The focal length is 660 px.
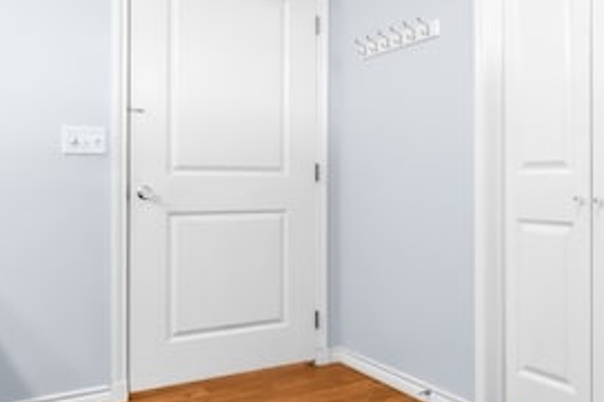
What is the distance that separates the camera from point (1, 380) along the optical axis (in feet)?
10.0

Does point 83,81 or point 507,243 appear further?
point 83,81

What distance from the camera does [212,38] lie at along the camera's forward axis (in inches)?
134

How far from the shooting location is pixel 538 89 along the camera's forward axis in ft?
7.70

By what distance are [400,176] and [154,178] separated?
1136 millimetres

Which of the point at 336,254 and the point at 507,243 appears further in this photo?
the point at 336,254

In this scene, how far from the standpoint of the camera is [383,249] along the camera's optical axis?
326 cm

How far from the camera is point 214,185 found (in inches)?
135

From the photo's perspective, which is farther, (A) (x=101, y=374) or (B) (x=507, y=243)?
(A) (x=101, y=374)

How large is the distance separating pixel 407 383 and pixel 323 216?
1.03m

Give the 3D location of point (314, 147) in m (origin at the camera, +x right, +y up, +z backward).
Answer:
(0.09, 0.29, -3.63)

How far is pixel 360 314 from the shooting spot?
3456 mm

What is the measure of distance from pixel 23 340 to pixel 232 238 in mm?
955

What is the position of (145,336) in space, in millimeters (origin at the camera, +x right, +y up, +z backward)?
(-674, -619, -3310)

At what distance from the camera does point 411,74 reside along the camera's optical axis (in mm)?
2991

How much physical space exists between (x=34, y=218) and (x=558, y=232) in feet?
7.07

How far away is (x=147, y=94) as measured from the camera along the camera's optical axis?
3296 millimetres

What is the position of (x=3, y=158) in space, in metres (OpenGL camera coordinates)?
(-1.16, 0.17, -3.04)

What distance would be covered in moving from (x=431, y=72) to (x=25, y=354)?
206cm

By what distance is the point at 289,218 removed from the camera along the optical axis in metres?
3.59

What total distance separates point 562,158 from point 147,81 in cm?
196
